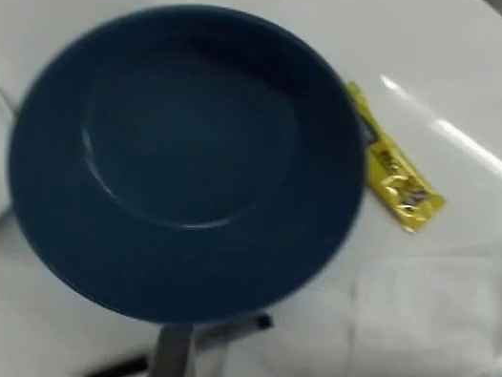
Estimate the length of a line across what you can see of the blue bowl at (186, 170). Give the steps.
Actual span ≈ 18.2 cm
Opposite edges: (9, 164), (364, 164)
Span in pixels = 364 - 9 = 355 px
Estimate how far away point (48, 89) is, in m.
0.334
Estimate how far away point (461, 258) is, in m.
0.464
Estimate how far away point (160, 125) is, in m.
0.398
